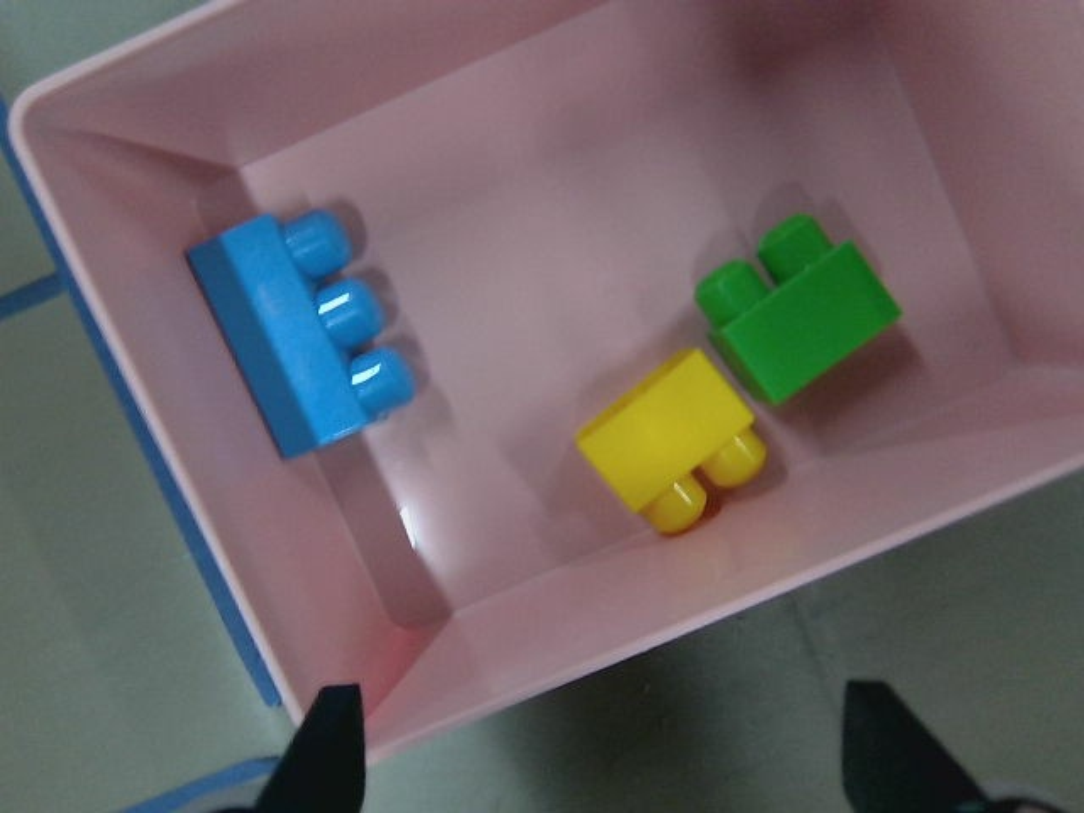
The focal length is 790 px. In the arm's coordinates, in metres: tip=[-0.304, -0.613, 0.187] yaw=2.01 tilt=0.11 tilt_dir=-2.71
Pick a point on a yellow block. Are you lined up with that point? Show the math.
Yellow block: at (683, 422)
Where the gripper would land: (578, 534)
Gap right in the image ≈ 0.042 m
Gap up in the image ≈ 0.050 m
Image right, in the arm's axes = (cos(yaw), sin(yaw)) = (cos(2.01), sin(2.01)) = (-0.425, 0.905)
Image up, in the arm's axes = (-sin(yaw), cos(yaw)) = (-0.905, -0.425)
Move = gap right × image right + gap up × image up = 0.042 × (-0.425, 0.905) + 0.050 × (-0.905, -0.425) = (-0.063, 0.017) m
Goal = tip + move = (-0.304, -0.613) + (-0.063, 0.017) = (-0.367, -0.596) m
Length of the move = √((-0.063)² + 0.017²) = 0.065 m
Lined up (within 0.02 m)? 0.065 ≥ 0.02, so no
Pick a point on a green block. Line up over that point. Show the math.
Green block: at (785, 334)
Where the gripper would land: (578, 534)
Gap right in the image ≈ 0.082 m
Gap up in the image ≈ 0.084 m
Image right, in the arm's axes = (cos(yaw), sin(yaw)) = (cos(2.01), sin(2.01)) = (-0.425, 0.905)
Image up, in the arm's axes = (-sin(yaw), cos(yaw)) = (-0.905, -0.425)
Move = gap right × image right + gap up × image up = 0.082 × (-0.425, 0.905) + 0.084 × (-0.905, -0.425) = (-0.111, 0.039) m
Goal = tip + move = (-0.304, -0.613) + (-0.111, 0.039) = (-0.415, -0.574) m
Length of the move = √((-0.111)² + 0.039²) = 0.118 m
Lined up already (within 0.02 m)? 0.118 ≥ 0.02, so no
